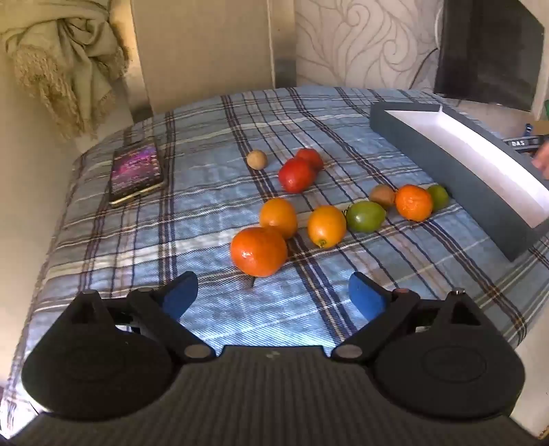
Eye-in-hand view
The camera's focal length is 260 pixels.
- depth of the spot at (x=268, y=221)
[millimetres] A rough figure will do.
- 199 millimetres
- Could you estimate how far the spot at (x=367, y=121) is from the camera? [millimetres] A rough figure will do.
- 392 millimetres
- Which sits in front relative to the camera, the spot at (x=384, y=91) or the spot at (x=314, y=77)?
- the spot at (x=384, y=91)
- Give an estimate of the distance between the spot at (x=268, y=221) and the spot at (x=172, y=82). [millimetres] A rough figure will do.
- 455 millimetres
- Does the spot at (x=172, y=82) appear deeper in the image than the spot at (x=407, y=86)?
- no
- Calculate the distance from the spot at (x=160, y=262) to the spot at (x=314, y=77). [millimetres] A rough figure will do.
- 599 millimetres
